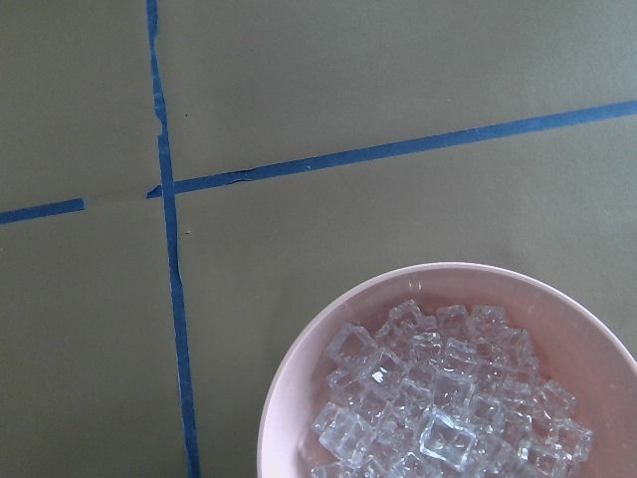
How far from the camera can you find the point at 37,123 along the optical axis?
392mm

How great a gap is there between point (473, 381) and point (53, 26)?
1.453 ft

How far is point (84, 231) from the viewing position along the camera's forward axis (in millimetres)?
375

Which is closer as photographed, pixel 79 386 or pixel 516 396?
pixel 516 396

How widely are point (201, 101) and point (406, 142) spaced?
16.9 centimetres

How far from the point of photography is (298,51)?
37.0cm

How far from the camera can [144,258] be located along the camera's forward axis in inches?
14.41

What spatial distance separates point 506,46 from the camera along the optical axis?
1.150 feet

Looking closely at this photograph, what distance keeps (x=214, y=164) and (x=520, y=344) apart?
0.842ft

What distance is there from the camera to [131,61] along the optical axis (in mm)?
388

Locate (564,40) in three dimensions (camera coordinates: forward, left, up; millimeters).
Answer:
(346, -185, 149)

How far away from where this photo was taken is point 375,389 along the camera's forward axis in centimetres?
29.2

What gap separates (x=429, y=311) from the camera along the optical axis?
0.981 feet

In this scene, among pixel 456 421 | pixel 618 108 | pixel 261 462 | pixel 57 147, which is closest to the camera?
pixel 261 462

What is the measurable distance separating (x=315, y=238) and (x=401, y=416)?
140mm

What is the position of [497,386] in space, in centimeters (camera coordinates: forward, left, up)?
(28.5, -11.0, -9.3)

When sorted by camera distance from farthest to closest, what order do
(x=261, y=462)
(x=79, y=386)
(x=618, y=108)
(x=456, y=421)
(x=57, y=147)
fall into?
(x=57, y=147)
(x=79, y=386)
(x=618, y=108)
(x=456, y=421)
(x=261, y=462)

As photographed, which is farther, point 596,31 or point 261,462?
point 596,31

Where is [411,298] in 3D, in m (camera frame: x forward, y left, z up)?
(0.294, -0.059, -0.039)

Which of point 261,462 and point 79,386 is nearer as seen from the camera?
point 261,462

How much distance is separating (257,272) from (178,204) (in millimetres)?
85

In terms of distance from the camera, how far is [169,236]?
1.200 feet

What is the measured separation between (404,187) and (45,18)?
0.347 m
